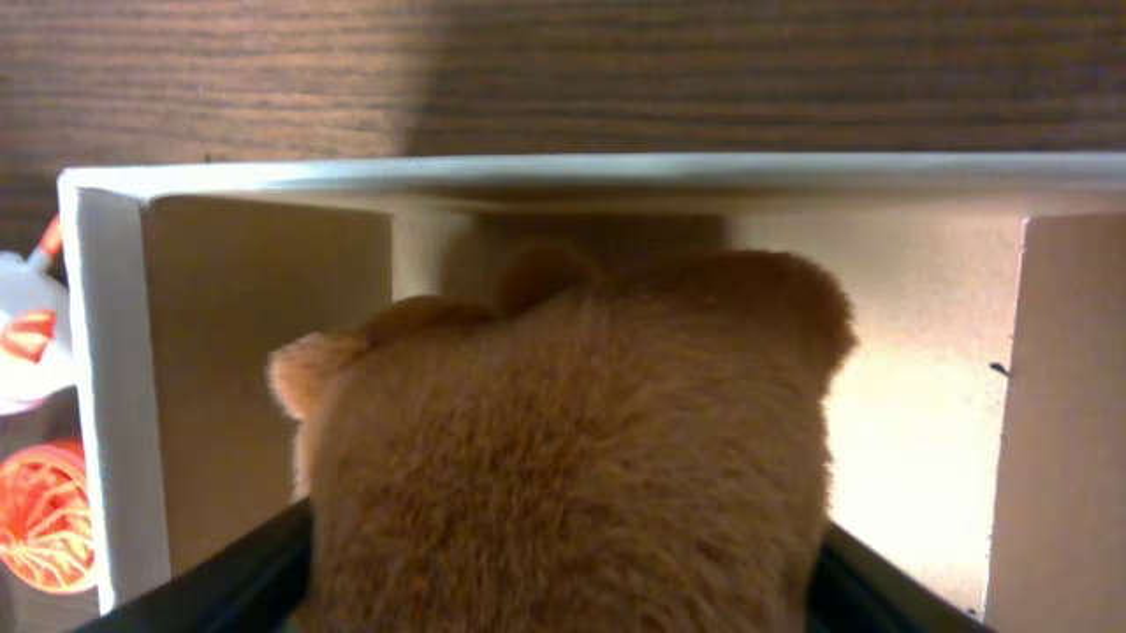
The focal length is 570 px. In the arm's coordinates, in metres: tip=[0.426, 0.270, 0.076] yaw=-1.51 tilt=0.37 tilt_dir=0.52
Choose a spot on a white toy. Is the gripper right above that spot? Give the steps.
White toy: at (37, 375)
Spot straight below the gripper: (605, 402)
Error right in the image ~ -0.175 m
Error up in the image ~ 0.007 m
Image right, in the arm's axes = (cos(yaw), sin(yaw)) = (cos(-1.51), sin(-1.51)) = (0.061, -0.998)
Image up, in the arm's axes = (-sin(yaw), cos(yaw)) = (0.998, 0.061)
Move = error right * image right + error up * image up = -0.175 * (0.061, -0.998) + 0.007 * (0.998, 0.061) = (-0.004, 0.175) m
New position = tip + move = (0.426, 0.270) + (-0.004, 0.175) = (0.422, 0.445) m
Distance to move = sqrt((-0.004)**2 + 0.175**2) = 0.175 m
Lined up (within 0.02 m)? 0.175 >= 0.02, so no
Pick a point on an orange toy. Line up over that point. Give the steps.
Orange toy: at (44, 503)
Spot straight below the gripper: (605, 402)
Error right in the image ~ -0.184 m
Error up in the image ~ -0.038 m
Image right, in the arm's axes = (cos(yaw), sin(yaw)) = (cos(-1.51), sin(-1.51)) = (0.061, -0.998)
Image up, in the arm's axes = (-sin(yaw), cos(yaw)) = (0.998, 0.061)
Move = error right * image right + error up * image up = -0.184 * (0.061, -0.998) + (-0.038) * (0.998, 0.061) = (-0.049, 0.181) m
New position = tip + move = (0.426, 0.270) + (-0.049, 0.181) = (0.377, 0.451) m
Distance to move = sqrt((-0.049)**2 + 0.181**2) = 0.188 m
Already lined up (within 0.02 m)? 0.188 >= 0.02, so no
